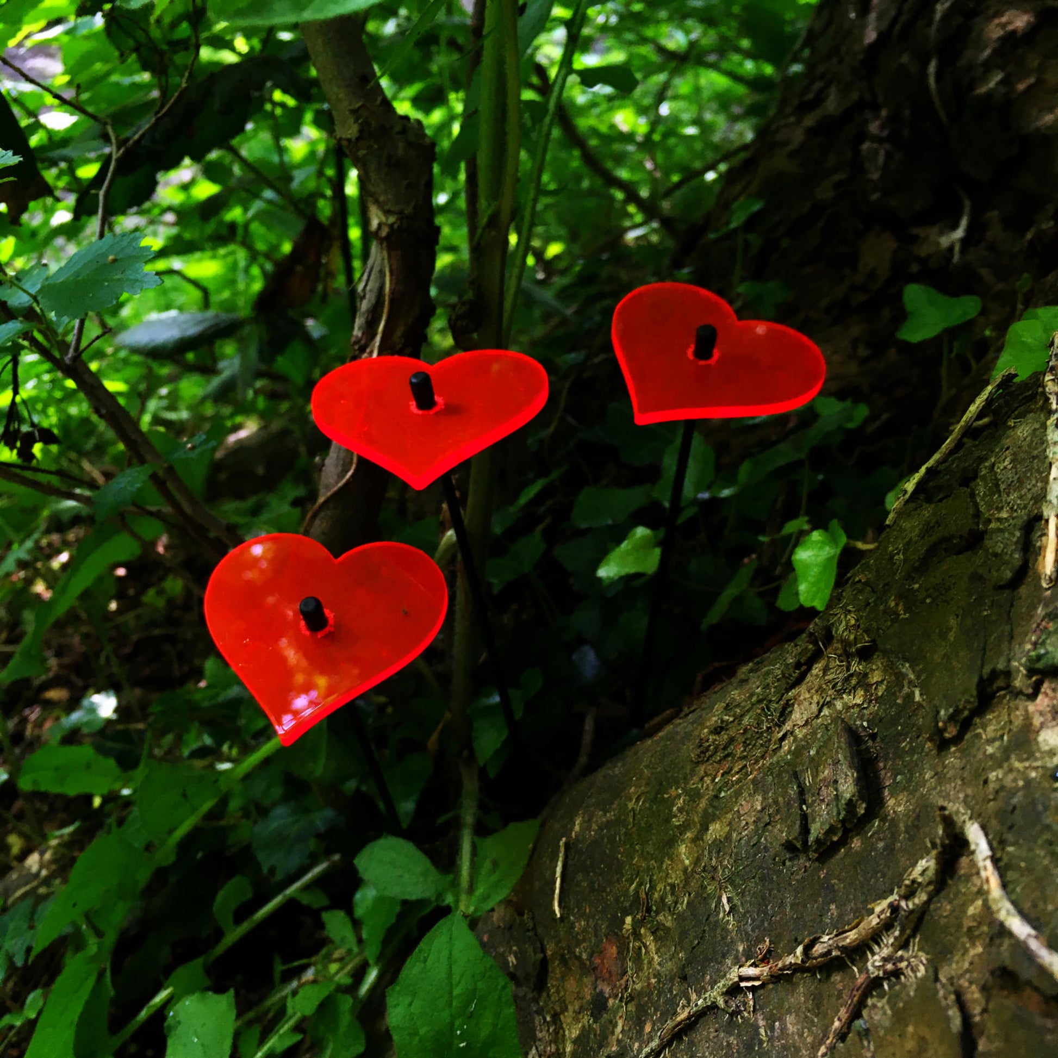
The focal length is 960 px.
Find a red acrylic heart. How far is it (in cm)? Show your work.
Pixel: (353, 605)
Edge pixels: (214, 641), (447, 597)
Span in the image = √((447 − 214)² + (641 − 597)²) = 237 px
Real span ≈ 7.9 cm
Distance = focal length × real span / span in the image = 960 × 7.9 / 237 = 32.0 cm
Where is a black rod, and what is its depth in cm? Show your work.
Pixel: (664, 567)
Edge pixels: (636, 720), (689, 419)
Span in the image = √((689 − 636)² + (720 − 419)²) = 306 px
Real span ≈ 11.8 cm
Distance = focal length × real span / span in the image = 960 × 11.8 / 306 = 37.0 cm
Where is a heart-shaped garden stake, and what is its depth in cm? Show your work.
Pixel: (703, 384)
Edge pixels: (636, 711), (719, 298)
Span in the image = √((719 − 636)² + (711 − 298)²) = 421 px
Real span ≈ 13.7 cm
Distance = focal length × real span / span in the image = 960 × 13.7 / 421 = 31.2 cm
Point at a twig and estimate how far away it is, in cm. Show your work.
Pixel: (949, 442)
Edge pixels: (885, 524), (1010, 368)
Span in the image = √((1010 − 885)² + (524 − 368)²) = 200 px
Real span ≈ 6.1 cm
Distance = focal length × real span / span in the image = 960 × 6.1 / 200 = 29.3 cm
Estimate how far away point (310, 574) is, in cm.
33.3
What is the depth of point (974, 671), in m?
0.239
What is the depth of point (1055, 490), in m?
0.239
